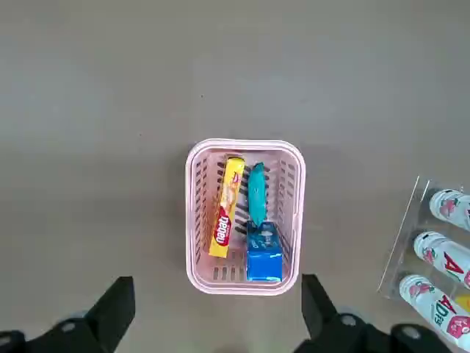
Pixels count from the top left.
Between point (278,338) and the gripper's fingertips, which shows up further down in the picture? Point (278,338).
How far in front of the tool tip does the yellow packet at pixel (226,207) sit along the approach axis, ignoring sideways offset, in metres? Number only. 0.38
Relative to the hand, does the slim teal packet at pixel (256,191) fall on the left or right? right
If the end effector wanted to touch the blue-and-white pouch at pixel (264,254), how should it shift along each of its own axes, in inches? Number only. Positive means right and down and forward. 2, 4, 12
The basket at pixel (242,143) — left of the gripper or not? No.
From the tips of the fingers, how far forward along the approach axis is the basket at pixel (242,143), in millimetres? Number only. 319
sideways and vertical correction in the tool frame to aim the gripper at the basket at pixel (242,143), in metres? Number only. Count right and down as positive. 0.02, -0.07
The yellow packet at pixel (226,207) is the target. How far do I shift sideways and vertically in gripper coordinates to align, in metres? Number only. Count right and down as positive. -0.01, 0.05
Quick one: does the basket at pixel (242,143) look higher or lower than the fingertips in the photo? Higher.
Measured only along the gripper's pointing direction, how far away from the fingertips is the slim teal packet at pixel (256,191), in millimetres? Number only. 433
